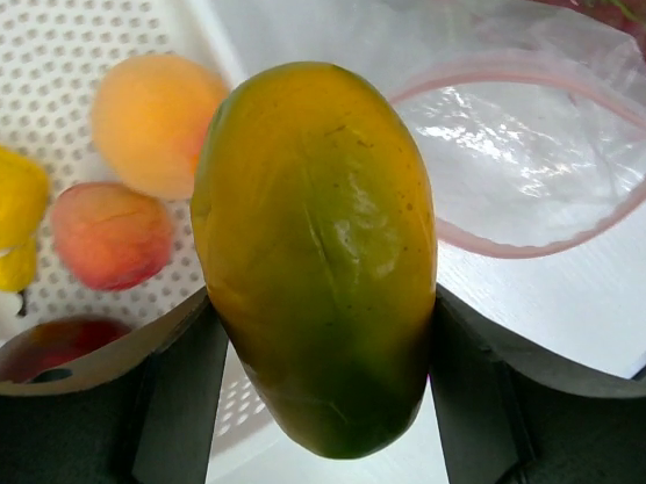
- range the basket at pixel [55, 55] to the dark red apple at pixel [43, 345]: 187 millimeters.
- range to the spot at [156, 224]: 258 millimeters.
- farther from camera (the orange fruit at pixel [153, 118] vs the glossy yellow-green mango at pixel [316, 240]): The orange fruit.
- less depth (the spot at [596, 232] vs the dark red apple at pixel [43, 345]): The dark red apple at pixel [43, 345].
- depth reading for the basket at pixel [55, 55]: 297 millimeters.
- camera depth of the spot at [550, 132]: 298 millimeters.
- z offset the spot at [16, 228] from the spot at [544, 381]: 206 millimeters.
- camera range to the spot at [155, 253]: 257 millimeters.
